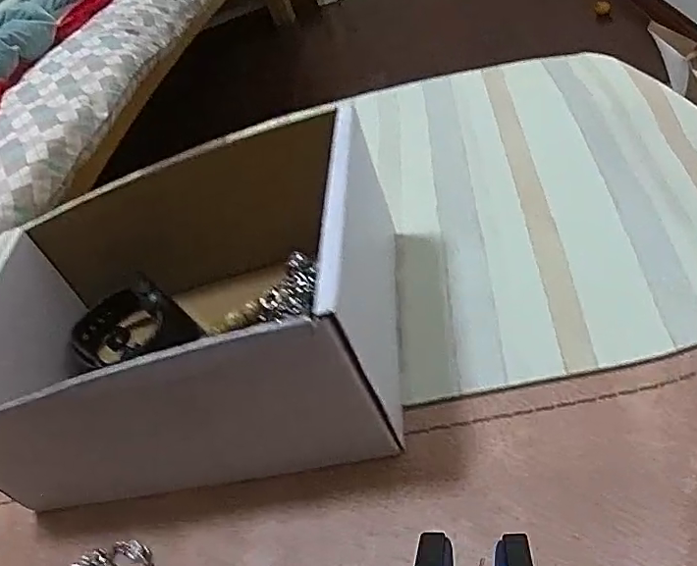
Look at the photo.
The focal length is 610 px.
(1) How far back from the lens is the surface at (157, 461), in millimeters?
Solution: approximately 197mm
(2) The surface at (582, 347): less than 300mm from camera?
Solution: yes
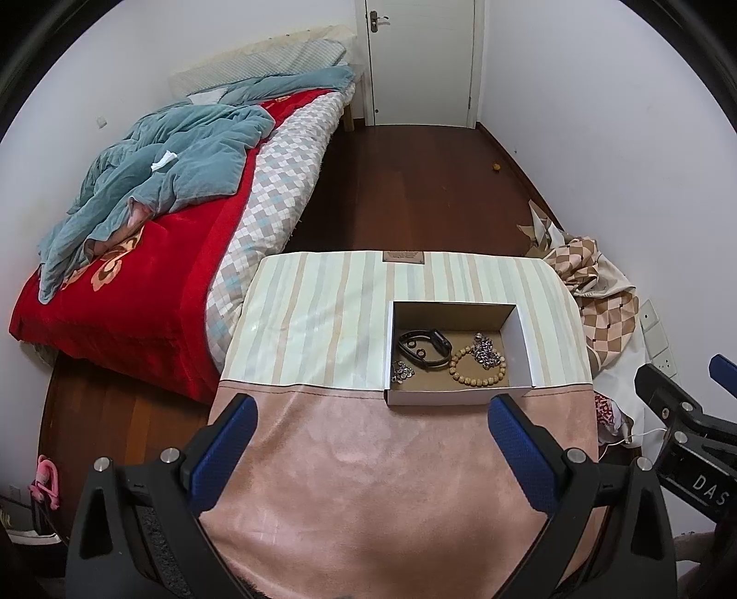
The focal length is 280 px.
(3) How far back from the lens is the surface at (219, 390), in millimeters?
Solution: approximately 367mm
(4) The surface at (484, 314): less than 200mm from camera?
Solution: no
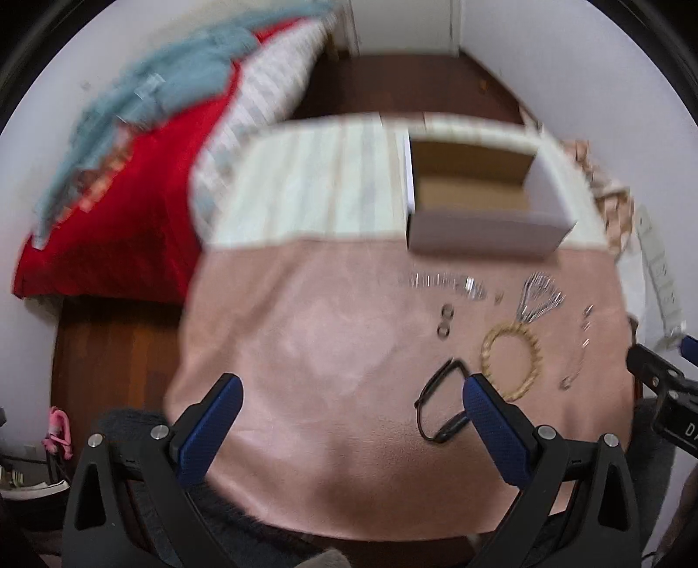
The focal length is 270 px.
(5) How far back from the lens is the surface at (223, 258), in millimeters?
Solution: approximately 304mm
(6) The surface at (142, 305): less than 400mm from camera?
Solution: no
